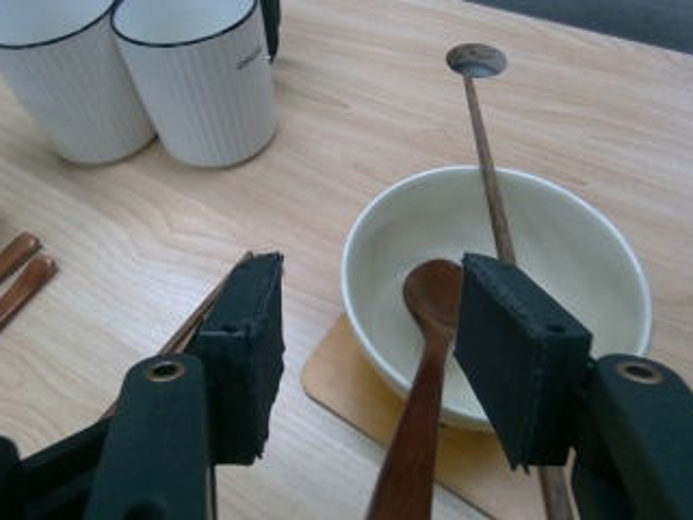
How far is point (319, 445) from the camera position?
0.725ft

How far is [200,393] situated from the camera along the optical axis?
6.3cm

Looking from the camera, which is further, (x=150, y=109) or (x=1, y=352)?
(x=150, y=109)

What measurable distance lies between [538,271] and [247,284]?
18.7 centimetres

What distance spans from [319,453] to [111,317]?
0.14m

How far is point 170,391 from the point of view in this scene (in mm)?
63

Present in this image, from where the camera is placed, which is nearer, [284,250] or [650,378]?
[650,378]

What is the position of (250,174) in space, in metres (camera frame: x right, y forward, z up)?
(-0.067, 0.323, 0.059)

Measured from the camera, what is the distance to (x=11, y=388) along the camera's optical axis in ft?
0.78

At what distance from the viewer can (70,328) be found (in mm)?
258

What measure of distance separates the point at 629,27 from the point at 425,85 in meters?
1.47

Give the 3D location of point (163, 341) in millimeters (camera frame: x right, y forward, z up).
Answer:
(-100, 253, -44)

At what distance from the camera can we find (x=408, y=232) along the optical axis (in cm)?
23.6

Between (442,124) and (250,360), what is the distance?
1.014 feet

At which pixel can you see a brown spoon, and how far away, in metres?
(429, 375), 0.163 metres

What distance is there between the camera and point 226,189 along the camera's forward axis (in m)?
0.32

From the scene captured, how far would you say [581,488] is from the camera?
0.07 m

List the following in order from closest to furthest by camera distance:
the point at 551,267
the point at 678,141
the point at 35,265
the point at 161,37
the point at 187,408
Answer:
1. the point at 187,408
2. the point at 551,267
3. the point at 35,265
4. the point at 161,37
5. the point at 678,141
